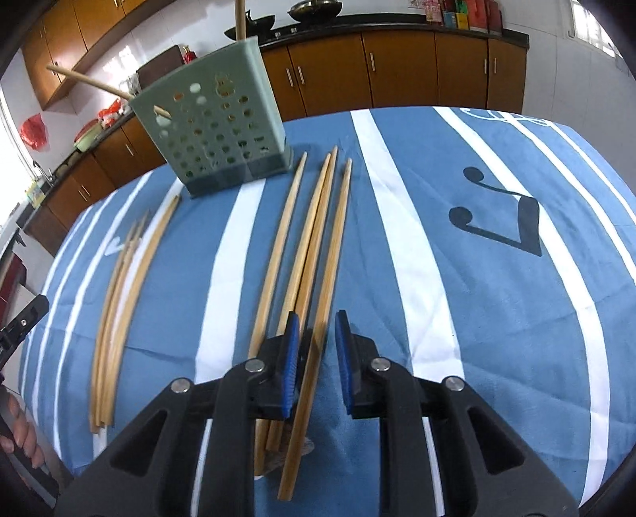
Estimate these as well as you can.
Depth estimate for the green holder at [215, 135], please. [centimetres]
Approx. 20 cm
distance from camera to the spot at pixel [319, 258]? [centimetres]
Approx. 16 cm
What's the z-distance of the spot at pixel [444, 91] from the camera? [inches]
Approx. 40 in
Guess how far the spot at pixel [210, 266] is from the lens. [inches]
Approx. 7 in
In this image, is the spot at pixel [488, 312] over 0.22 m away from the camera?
No
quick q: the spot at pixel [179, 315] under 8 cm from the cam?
No
